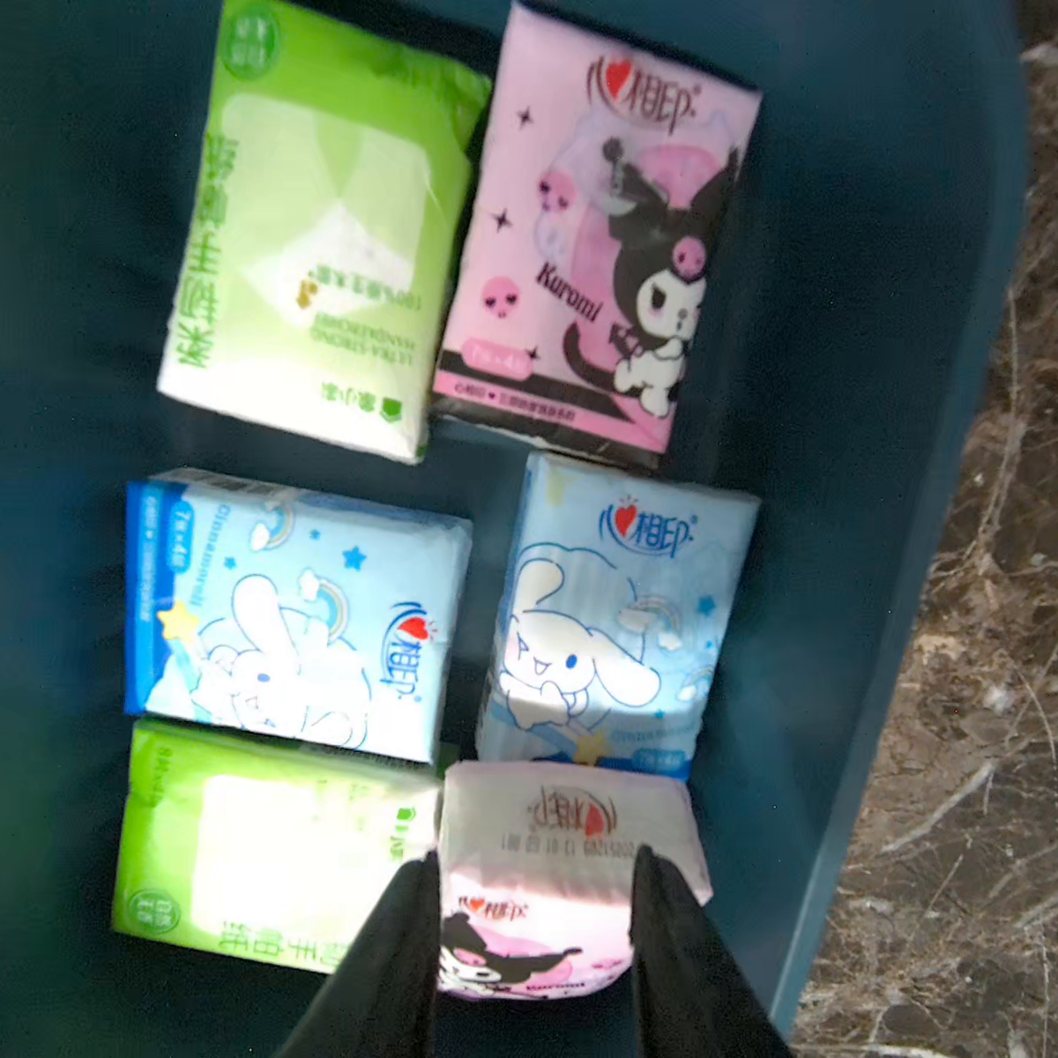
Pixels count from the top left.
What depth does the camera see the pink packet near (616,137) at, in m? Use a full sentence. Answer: The estimated depth of the pink packet near (616,137) from the camera is 0.112 metres.
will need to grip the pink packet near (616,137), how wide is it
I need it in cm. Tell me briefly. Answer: The pink packet near (616,137) has a width of 4.9 centimetres.
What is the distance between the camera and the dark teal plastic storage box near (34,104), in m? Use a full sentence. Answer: In camera coordinates, the dark teal plastic storage box near (34,104) has a depth of 0.096 metres.
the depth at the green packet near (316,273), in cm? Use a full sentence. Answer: The camera sees the green packet near (316,273) at a depth of 11.3 centimetres.
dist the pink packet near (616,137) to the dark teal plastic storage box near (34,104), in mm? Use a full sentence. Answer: Measured in 3D, the distance from the pink packet near (616,137) to the dark teal plastic storage box near (34,104) is 98 millimetres.
